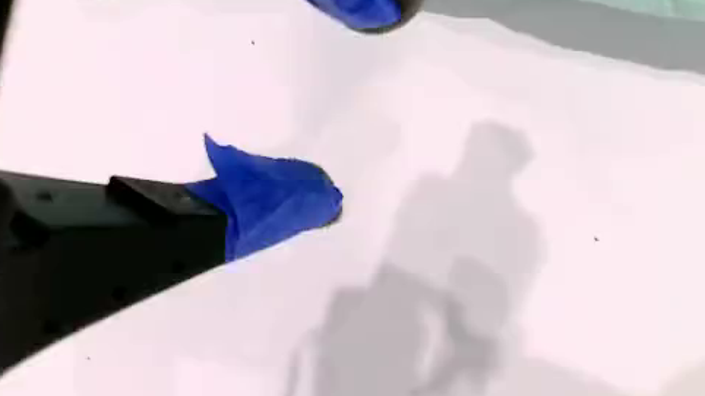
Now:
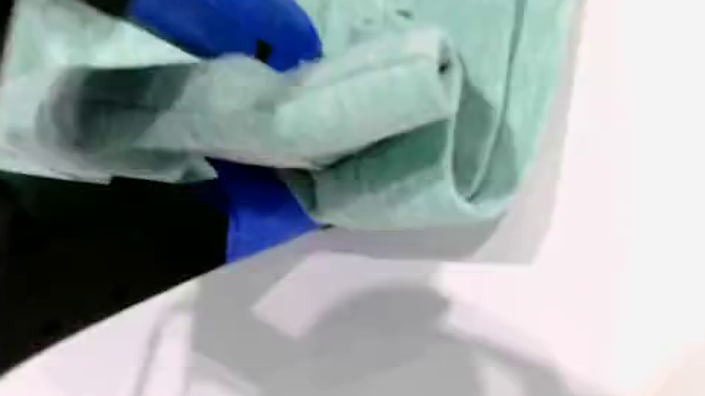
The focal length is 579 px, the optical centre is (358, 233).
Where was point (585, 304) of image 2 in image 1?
out of view
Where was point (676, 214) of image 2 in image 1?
out of view
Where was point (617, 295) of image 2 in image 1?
out of view
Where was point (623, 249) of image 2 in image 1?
out of view
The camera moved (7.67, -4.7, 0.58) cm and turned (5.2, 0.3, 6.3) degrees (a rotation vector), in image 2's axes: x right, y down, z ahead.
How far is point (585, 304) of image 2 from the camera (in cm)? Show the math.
Match in image 1: out of view, so can't triangulate
Depth ≈ 7.3 cm
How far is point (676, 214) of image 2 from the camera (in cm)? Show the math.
Match in image 1: out of view, so can't triangulate
Depth ≈ 6.7 cm
